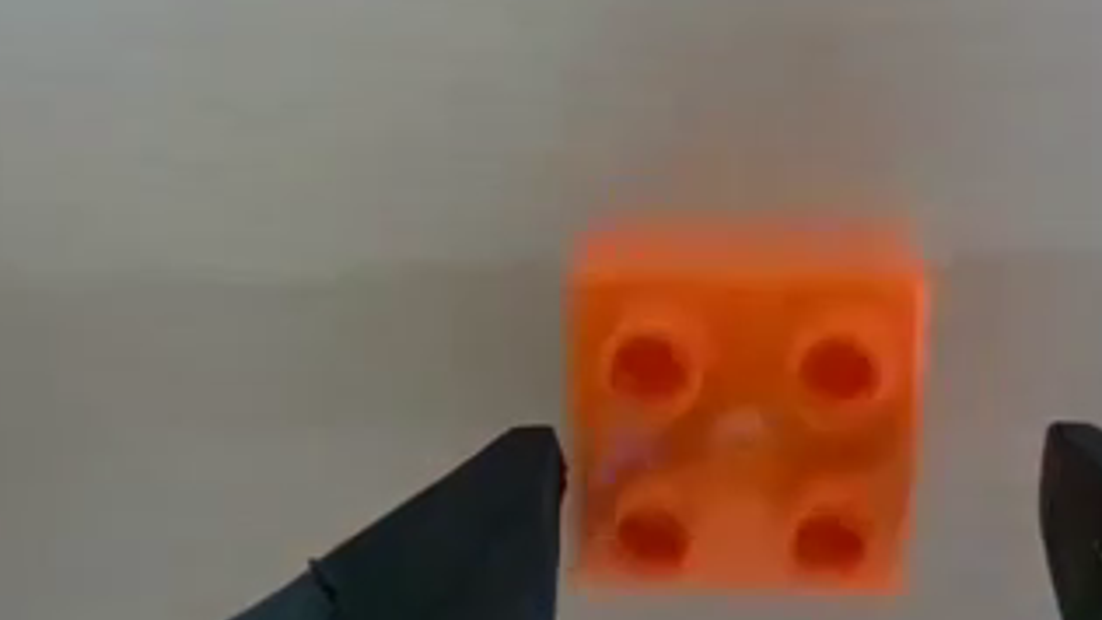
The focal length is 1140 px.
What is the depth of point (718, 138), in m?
0.119
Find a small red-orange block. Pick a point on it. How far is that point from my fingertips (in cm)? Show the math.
Where the fingertips would meet: pixel (786, 484), depth ~ 11.0 cm
Small red-orange block: pixel (746, 324), depth ~ 10.3 cm
Ahead = object depth - fingertip depth = 10.3 - 11.0 = -0.7 cm
Right of the fingertips ~ -0.4 cm
Down from the fingertips ~ -1.6 cm
Straight-line distance = sqrt(ahead**2 + right**2 + down**2) = sqrt((-0.7)**2 + (-0.4)**2 + (-1.6)**2) = 1.8 cm
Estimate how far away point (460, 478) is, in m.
0.091
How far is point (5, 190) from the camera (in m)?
0.122
